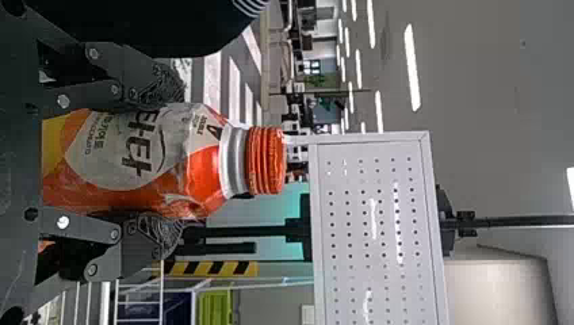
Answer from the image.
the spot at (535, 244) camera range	196.9 centimetres
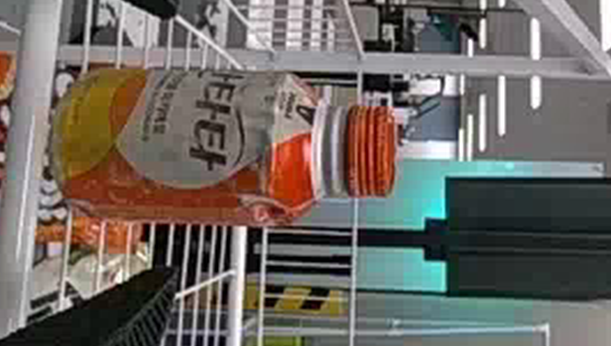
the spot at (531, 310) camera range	188.4 centimetres
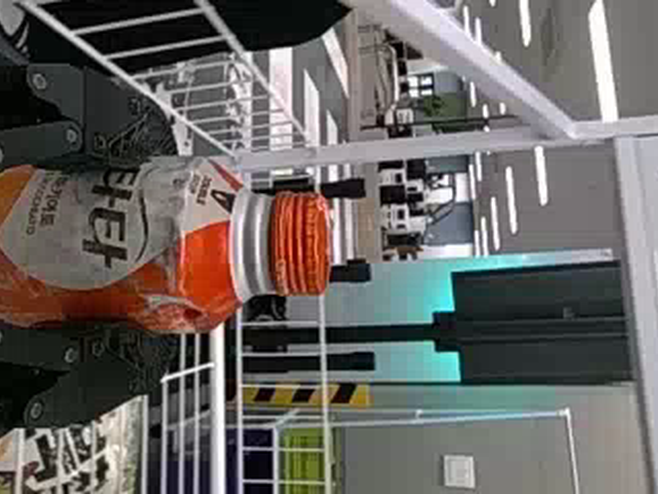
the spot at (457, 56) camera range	22.9 centimetres
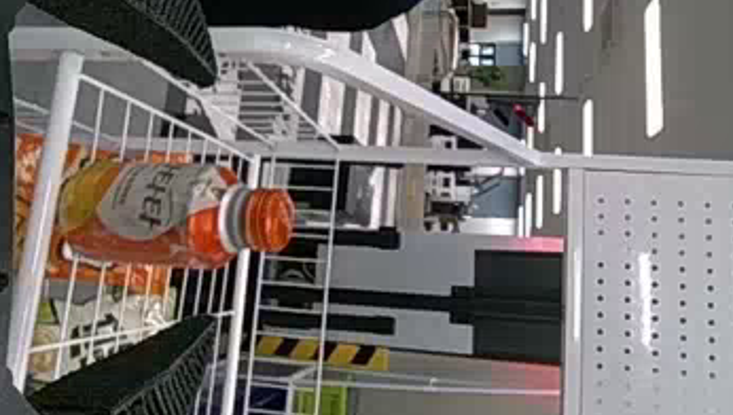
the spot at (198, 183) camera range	27.1 centimetres
